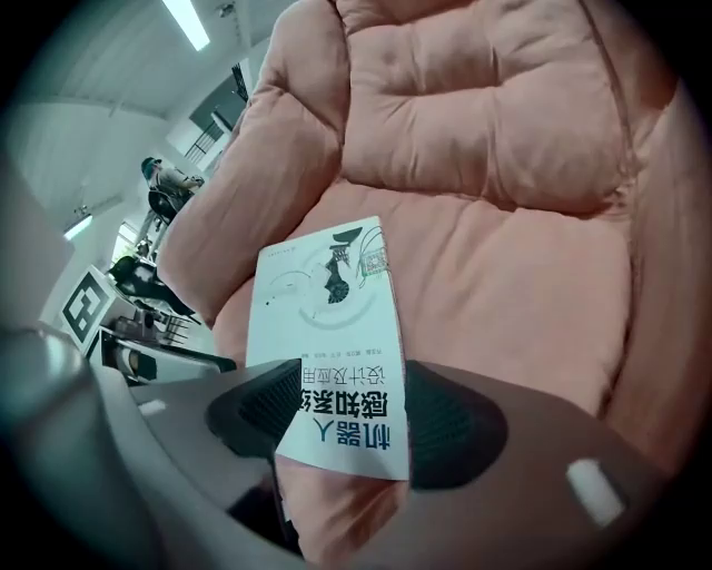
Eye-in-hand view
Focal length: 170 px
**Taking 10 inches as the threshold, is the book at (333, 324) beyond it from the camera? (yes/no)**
no

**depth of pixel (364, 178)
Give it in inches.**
about 9.2 inches

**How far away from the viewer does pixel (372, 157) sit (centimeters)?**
about 20.5 centimeters

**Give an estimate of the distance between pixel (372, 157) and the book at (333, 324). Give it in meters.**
about 0.223 meters

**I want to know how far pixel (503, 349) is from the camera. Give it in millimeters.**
about 92 millimeters

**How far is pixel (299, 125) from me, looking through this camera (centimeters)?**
about 20.4 centimeters

